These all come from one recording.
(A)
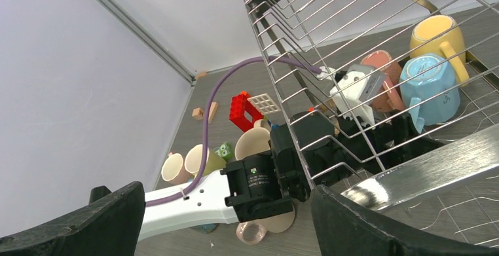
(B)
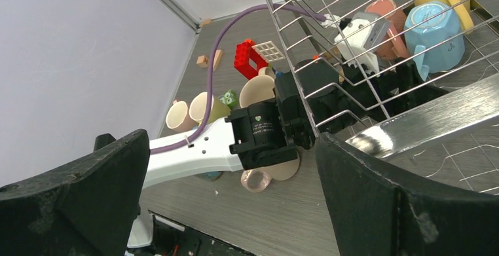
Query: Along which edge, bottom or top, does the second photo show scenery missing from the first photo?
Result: Bottom
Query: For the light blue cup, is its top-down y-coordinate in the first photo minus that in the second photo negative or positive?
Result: Positive
